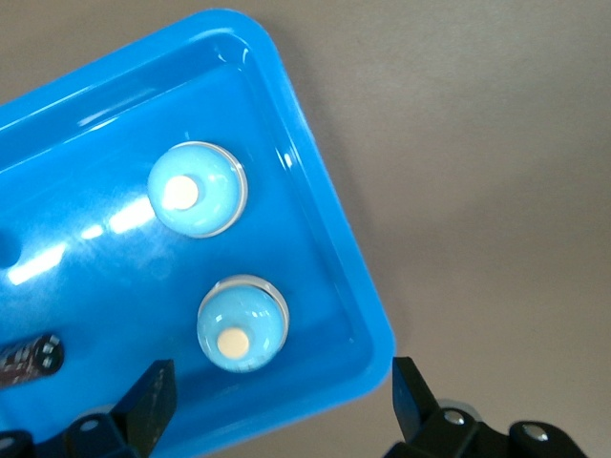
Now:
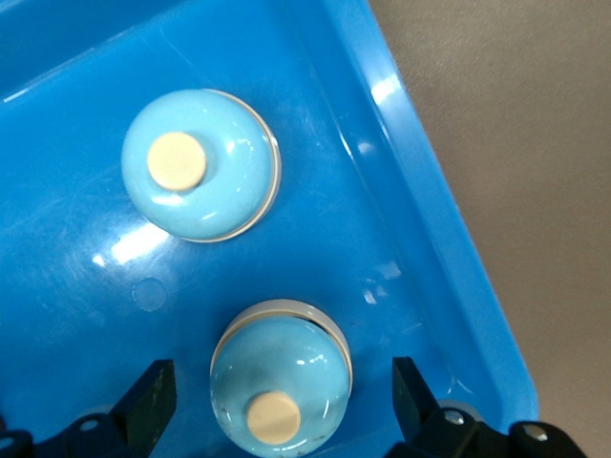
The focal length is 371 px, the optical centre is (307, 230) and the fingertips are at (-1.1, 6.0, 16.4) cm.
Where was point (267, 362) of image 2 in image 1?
[231, 312]
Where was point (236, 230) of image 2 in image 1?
[217, 230]
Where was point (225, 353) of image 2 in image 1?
[207, 305]
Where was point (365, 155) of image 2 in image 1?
[297, 182]
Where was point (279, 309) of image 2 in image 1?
[242, 280]
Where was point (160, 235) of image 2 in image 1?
[168, 230]
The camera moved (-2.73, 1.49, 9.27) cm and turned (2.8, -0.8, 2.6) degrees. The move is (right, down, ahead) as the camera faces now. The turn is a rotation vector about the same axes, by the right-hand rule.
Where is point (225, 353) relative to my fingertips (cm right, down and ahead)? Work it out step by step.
In image 1: (207, 305)
Lens distortion: small
Without the rotation = (207, 305) rotated by (-2.8, 0.8, -2.6) degrees = (215, 328)
Disparity in y = 328 − 353 = -25 px
Pixels from centre = 328 − 230 = 98 px
Depth = (focal length × move down − pixels from centre × move ahead) / disparity = (371 × 1.49 − 98 × 9.27) / (-25) = (552.79 − 908.46) / (-25) = -355.67 / (-25) = 14.2 cm
Right of the camera = (x − centre x) × depth / focal length = (225 − 307) × 14.2 / 371 = -3.1 cm
Down from the camera = (y − centre y) × depth / focal length = (353 − 230) × 14.2 / 371 = 4.7 cm
From the fingertips = (right, down, depth) − fingertips = (-3.1, 4.7, 14.2) − (-1.1, 6.0, 16.4) = (-2.0, -1.3, -2.2) cm
Is that point where the fingertips would close? maybe
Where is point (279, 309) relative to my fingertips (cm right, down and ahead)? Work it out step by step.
In image 1: (242, 280)
Lens distortion: small
Without the rotation = (242, 280) rotated by (-2.8, 0.8, -2.6) degrees = (250, 301)
Disparity in x = 250 − 279 = -29 px
Pixels from centre = 250 − 307 = -57 px
Depth = (focal length × move right − pixels from centre × move ahead) / disparity = (371 × (-2.73) − (-57) × 9.27) / (-29) = (-1012.83 − (-528.39)) / (-29) = -484.44 / (-29) = 16.7 cm
Right of the camera = (x − centre x) × depth / focal length = (279 − 307) × 16.7 / 371 = -1.3 cm
Down from the camera = (y − centre y) × depth / focal length = (309 − 230) × 16.7 / 371 = 3.6 cm
From the fingertips = (right, down, depth) − fingertips = (-1.3, 3.6, 16.7) − (-1.1, 6.0, 16.4) = (-0.2, -2.4, 0.3) cm
Is that point where the fingertips would close? no
